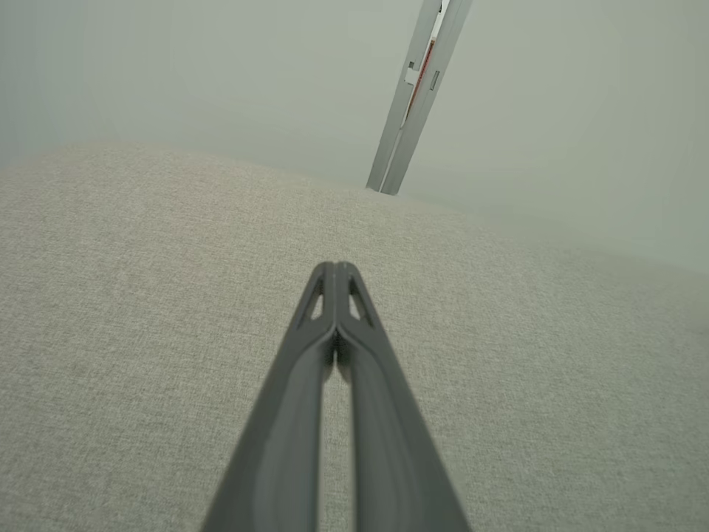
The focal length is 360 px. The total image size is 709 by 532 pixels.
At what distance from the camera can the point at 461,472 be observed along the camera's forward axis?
0.206 meters

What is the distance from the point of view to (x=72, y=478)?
0.493 ft

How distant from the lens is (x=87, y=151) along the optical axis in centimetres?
38.0

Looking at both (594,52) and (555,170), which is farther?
(555,170)

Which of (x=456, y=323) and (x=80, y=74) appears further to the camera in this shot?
(x=80, y=74)

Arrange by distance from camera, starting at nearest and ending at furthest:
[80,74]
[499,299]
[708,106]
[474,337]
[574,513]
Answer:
[574,513] < [474,337] < [499,299] < [80,74] < [708,106]

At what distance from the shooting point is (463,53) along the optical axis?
26.08 inches

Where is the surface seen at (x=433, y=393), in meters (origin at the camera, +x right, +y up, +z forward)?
(0.050, -0.081, 0.237)

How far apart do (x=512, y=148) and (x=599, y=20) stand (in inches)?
9.94

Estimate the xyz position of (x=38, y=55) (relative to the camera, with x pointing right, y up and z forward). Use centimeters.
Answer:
(-60.4, 40.5, 60.5)

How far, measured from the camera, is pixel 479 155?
2.548 ft

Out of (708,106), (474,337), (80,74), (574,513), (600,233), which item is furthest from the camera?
(600,233)

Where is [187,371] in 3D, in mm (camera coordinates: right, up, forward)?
(-96, -60, 200)

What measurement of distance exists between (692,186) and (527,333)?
84.4cm

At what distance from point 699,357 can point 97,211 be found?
569 millimetres

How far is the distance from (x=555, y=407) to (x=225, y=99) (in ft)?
2.359

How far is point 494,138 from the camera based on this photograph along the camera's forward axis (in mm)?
757

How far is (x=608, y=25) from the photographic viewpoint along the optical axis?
64.4 centimetres

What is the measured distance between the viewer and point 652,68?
688 millimetres

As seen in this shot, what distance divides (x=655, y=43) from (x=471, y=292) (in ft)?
2.312

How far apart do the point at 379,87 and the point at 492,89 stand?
215 mm

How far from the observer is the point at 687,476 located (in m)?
0.246

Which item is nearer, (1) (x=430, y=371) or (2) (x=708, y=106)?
(1) (x=430, y=371)
